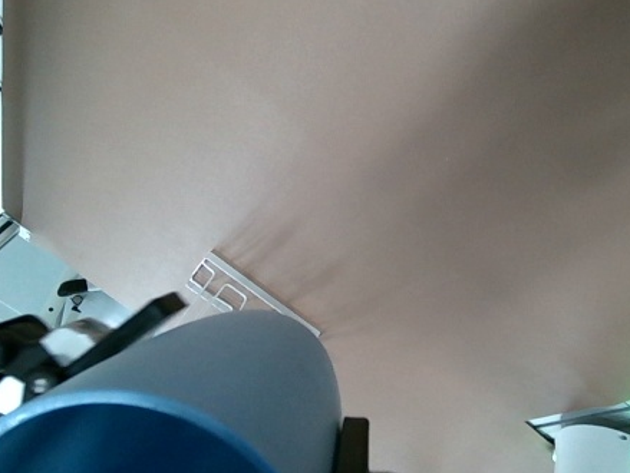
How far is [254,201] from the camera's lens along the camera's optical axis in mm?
773

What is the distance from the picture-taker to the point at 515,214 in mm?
573

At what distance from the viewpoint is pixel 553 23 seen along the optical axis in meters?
0.422

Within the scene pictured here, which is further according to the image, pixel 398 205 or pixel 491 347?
pixel 491 347

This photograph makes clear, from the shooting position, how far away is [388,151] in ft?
1.960

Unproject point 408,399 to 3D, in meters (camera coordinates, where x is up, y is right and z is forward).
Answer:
(-0.294, 0.169, 0.981)

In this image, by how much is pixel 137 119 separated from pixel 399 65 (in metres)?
0.401

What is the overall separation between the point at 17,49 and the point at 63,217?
0.378m

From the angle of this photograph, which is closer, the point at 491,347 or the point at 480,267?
the point at 480,267

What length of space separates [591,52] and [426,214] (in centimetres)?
26.2

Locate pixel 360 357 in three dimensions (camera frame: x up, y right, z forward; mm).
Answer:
(-209, 80, 950)

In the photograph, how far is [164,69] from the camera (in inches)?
26.49

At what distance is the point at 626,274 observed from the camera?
1.827 feet

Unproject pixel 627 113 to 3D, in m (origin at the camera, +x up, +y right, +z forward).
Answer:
(0.104, 0.263, 0.441)

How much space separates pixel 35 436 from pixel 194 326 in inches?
1.80

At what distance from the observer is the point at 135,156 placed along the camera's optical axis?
830 millimetres

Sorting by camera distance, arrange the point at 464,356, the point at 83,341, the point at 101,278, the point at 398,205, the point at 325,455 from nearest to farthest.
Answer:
the point at 325,455, the point at 83,341, the point at 398,205, the point at 464,356, the point at 101,278

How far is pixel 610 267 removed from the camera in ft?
1.841

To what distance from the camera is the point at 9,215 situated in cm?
118.7

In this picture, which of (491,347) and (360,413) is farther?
(360,413)

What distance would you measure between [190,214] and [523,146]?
532 mm

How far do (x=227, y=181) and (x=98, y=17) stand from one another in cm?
24.1

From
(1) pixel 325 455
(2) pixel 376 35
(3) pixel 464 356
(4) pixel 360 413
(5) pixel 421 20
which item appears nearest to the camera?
(1) pixel 325 455
